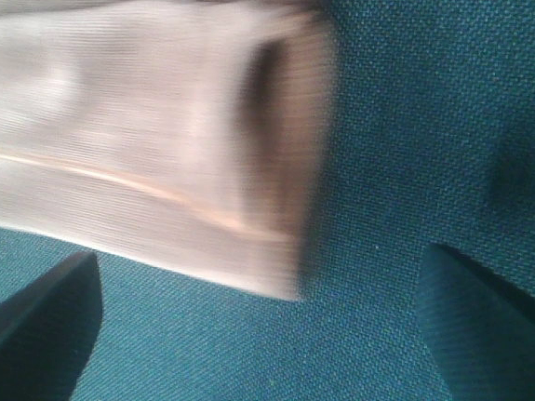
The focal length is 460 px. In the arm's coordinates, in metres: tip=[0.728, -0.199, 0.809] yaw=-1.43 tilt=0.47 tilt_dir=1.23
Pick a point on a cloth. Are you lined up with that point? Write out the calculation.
Cloth: at (440, 152)
Spot straight below the gripper: (327, 215)
Error right in the picture ~ 0.040 m
Error up in the picture ~ 0.028 m
Picture right, in the arm's axes = (cos(yaw), sin(yaw)) = (cos(-1.43), sin(-1.43)) = (0.140, -0.990)
Picture up, in the arm's axes = (-sin(yaw), cos(yaw)) = (0.990, 0.140)
Move = error right * picture right + error up * picture up = 0.040 * (0.140, -0.990) + 0.028 * (0.990, 0.140) = (0.033, -0.036) m
Goal = tip + move = (0.728, -0.199) + (0.033, -0.036) = (0.761, -0.235) m
Distance to move = sqrt(0.033**2 + (-0.036)**2) = 0.049 m
Lined up (within 0.02 m)? 0.049 >= 0.02, so no
